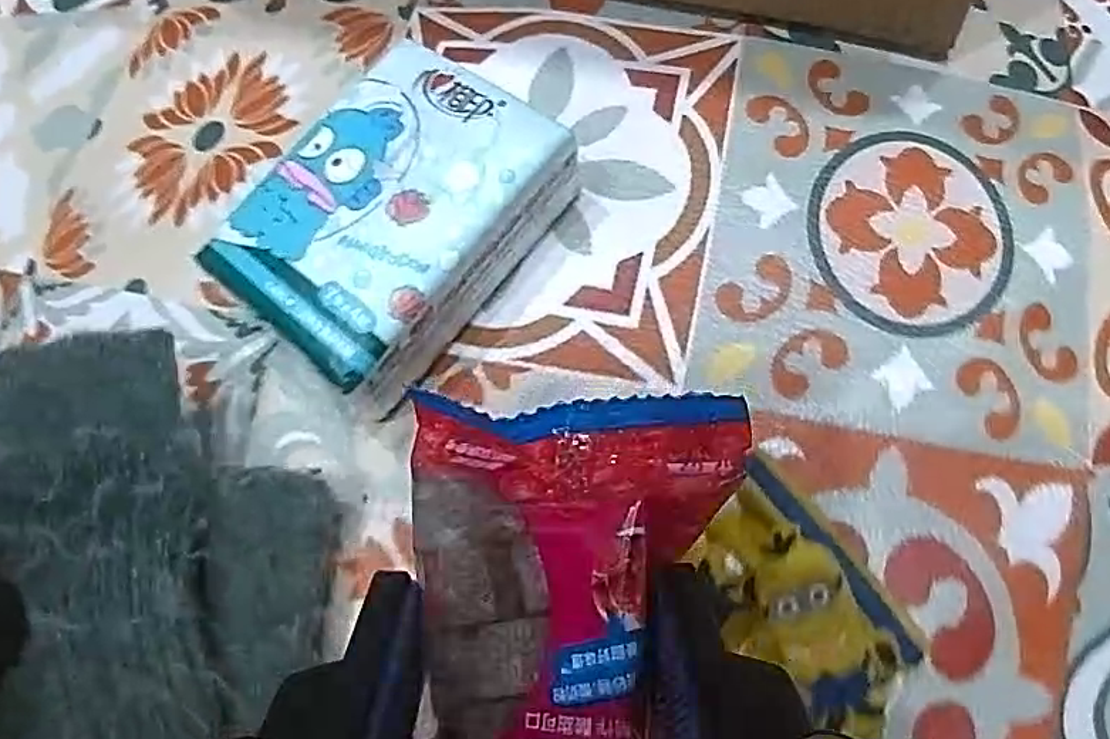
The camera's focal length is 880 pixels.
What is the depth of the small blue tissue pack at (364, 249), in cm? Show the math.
Real span ≈ 7.0 cm
Opposite edges: (285, 340), (505, 91)
Span in pixels = √((505 - 285)² + (340 - 91)²) = 332 px
Distance from the camera = focal length × real span / span in pixels = 880 × 7.0 / 332 = 18.6 cm
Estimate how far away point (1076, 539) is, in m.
0.156
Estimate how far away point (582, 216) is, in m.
0.200
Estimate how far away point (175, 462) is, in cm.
16.7
